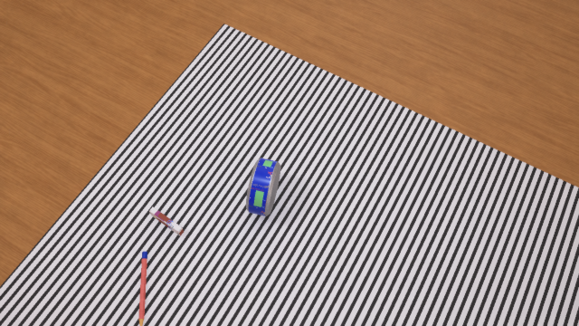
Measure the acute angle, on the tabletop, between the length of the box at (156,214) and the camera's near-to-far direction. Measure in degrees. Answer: 58
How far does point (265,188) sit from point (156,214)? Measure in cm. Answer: 18
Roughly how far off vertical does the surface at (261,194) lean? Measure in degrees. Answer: 50
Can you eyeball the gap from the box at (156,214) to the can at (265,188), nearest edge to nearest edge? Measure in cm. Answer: 10
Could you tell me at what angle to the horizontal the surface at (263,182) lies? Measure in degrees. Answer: 16
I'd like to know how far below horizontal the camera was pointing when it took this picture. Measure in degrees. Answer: 62
